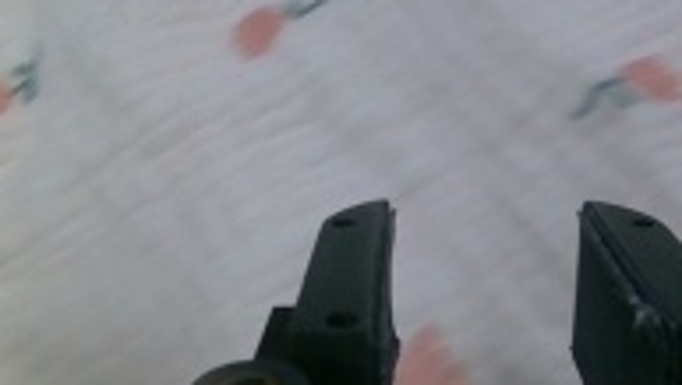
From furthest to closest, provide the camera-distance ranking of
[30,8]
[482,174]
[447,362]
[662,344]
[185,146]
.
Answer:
[30,8] → [185,146] → [482,174] → [447,362] → [662,344]

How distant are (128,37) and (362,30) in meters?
0.068

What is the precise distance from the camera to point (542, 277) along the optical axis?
0.163m

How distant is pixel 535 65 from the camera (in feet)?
0.630

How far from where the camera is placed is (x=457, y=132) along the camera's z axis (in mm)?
187

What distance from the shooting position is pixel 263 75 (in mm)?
209

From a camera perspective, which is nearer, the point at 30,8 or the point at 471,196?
the point at 471,196

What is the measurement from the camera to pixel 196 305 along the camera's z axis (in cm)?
17.8

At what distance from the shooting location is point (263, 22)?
0.219 m

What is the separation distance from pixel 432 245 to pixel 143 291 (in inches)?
2.68

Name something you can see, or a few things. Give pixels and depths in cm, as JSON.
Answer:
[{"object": "cloth", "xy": [379, 75], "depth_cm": 20.1}]

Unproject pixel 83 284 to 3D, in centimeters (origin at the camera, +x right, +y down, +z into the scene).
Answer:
(-6.0, 2.2, 18.8)

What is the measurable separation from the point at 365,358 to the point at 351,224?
0.092 feet

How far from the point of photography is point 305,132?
197mm

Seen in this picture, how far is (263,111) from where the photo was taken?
203 millimetres

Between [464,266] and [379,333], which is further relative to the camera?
[464,266]

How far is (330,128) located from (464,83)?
0.118ft

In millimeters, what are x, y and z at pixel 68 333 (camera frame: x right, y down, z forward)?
(-62, 32, 181)
